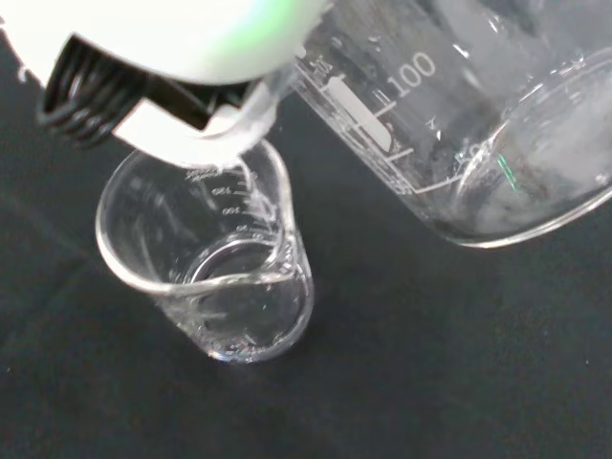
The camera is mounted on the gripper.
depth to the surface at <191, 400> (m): 0.268
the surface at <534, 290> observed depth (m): 0.275
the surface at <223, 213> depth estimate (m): 0.273
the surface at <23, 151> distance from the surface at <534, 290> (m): 0.293
